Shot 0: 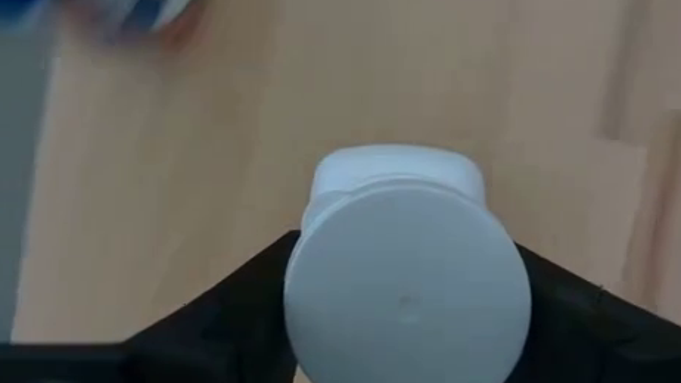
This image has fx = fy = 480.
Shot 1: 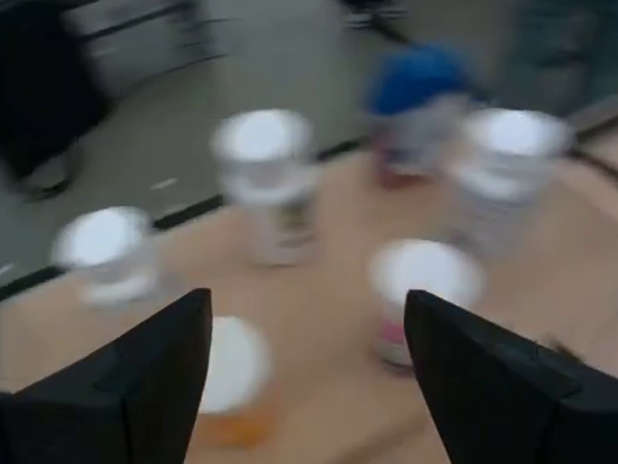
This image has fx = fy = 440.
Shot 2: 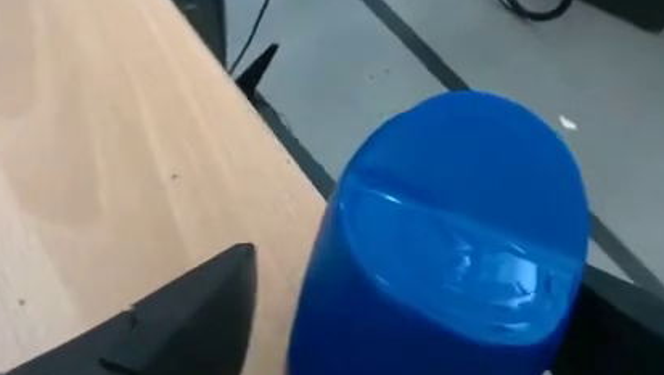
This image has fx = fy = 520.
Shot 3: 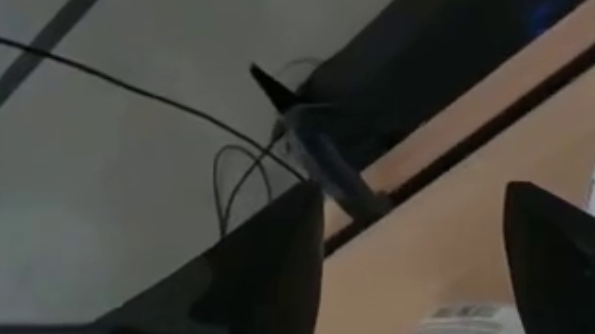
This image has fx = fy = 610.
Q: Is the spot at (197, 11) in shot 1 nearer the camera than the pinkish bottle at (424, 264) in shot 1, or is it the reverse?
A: When the spot at (197, 11) in shot 1 and the pinkish bottle at (424, 264) in shot 1 are compared by distance to the camera, the closer is the pinkish bottle at (424, 264) in shot 1.
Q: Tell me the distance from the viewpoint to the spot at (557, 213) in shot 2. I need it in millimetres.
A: The image puts the spot at (557, 213) in shot 2 at a depth of 82 millimetres.
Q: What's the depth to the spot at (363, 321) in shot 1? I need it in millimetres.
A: The distance from the camera to the spot at (363, 321) in shot 1 is 269 millimetres.
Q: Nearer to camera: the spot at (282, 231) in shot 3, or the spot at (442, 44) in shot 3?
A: Looking at the spot at (282, 231) in shot 3 and the spot at (442, 44) in shot 3, what sits nearer the lens is the spot at (282, 231) in shot 3.
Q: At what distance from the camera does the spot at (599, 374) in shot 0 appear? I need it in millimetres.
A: Seen from the camera, the spot at (599, 374) in shot 0 lies at a depth of 62 millimetres.
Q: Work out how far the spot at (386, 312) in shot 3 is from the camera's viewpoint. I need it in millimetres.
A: The scene depth at the spot at (386, 312) in shot 3 is 202 millimetres.
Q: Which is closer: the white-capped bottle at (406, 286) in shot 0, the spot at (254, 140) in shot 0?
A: Between the white-capped bottle at (406, 286) in shot 0 and the spot at (254, 140) in shot 0, the one more in the foreground is the white-capped bottle at (406, 286) in shot 0.
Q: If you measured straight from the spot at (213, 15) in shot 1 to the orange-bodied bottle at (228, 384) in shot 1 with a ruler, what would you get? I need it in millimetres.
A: The distance from the spot at (213, 15) in shot 1 to the orange-bodied bottle at (228, 384) in shot 1 is 3115 millimetres.
